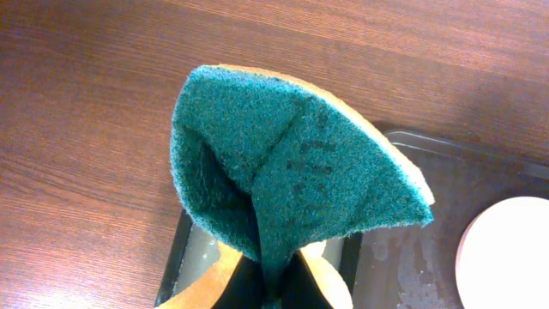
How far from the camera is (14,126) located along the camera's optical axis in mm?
323

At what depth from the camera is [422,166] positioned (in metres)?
0.349

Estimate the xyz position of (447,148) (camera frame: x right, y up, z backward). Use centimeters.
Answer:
(21.9, 0.8, -35.2)

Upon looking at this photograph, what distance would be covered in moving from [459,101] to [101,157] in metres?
0.462

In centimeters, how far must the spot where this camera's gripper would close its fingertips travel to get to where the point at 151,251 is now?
26.1

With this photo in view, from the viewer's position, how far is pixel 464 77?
1.258 feet

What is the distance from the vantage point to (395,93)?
1.214 ft

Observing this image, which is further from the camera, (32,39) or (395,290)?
(32,39)

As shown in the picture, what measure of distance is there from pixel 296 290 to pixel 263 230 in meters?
0.020

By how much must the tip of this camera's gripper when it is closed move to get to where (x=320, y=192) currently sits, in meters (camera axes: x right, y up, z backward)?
(0.013, 0.024, 0.023)

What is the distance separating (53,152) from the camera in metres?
0.320

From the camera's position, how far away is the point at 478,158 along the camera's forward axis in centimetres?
35.5

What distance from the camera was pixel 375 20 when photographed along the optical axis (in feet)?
1.286

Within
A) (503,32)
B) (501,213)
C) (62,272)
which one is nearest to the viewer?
(62,272)

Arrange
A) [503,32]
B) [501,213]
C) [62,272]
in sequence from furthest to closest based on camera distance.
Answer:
[503,32], [501,213], [62,272]

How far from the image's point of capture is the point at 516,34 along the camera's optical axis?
1.328ft

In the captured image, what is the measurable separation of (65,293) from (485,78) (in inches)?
22.92

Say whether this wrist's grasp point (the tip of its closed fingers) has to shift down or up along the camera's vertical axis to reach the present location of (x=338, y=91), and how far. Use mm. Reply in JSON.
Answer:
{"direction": "up", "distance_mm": 117}

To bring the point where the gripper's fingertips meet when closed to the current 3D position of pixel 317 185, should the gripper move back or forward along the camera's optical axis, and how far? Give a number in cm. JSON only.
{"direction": "back", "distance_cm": 2.3}

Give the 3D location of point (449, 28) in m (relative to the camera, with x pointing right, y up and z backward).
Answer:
(0.251, 0.182, -0.398)

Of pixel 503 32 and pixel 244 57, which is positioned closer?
pixel 244 57

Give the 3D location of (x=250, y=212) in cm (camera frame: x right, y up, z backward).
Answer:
(-0.7, -1.7, -8.3)

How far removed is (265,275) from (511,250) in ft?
1.283

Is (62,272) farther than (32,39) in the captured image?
No

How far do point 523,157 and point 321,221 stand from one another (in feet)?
1.405

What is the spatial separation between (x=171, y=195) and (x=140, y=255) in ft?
0.236

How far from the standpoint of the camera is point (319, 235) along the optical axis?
0.075 metres
